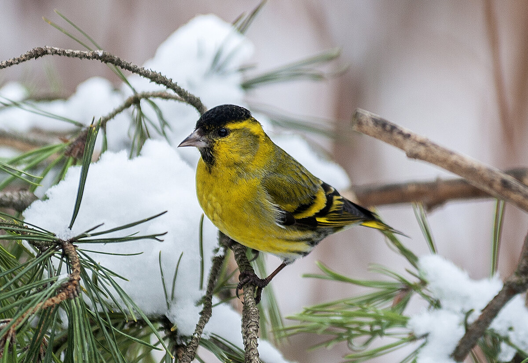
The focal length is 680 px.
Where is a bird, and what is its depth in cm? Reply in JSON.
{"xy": [265, 191], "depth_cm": 31.1}
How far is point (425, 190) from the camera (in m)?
0.399
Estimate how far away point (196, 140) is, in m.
0.288
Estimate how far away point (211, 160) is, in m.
0.299
